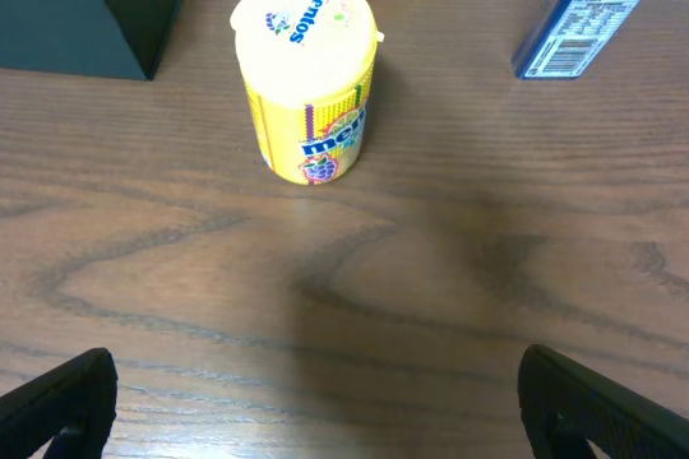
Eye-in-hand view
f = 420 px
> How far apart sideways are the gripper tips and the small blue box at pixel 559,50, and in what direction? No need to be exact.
Best guess: 0.14 m right.
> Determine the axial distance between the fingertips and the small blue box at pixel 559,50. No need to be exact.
Roughly 0.18 m.
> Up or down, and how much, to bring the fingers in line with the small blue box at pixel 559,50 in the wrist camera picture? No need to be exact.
Go 0.07 m up.
